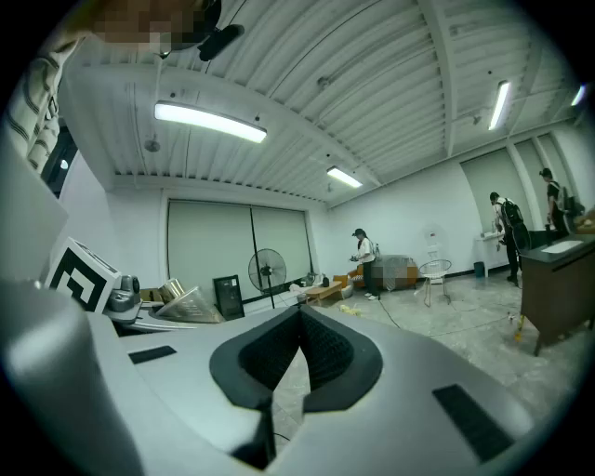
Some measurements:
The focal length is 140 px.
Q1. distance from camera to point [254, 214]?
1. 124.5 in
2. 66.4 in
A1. 1

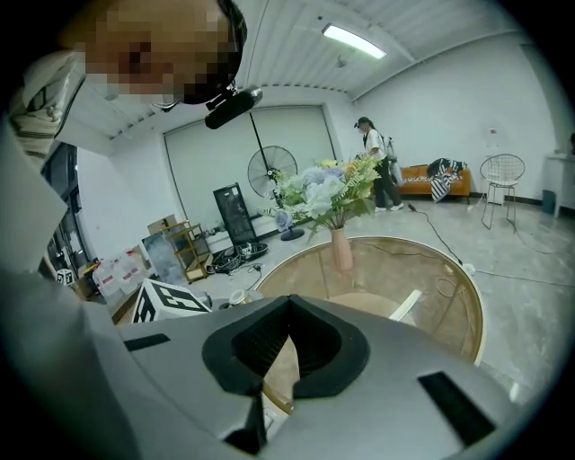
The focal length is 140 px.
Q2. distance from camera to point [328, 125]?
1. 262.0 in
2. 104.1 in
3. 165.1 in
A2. 2

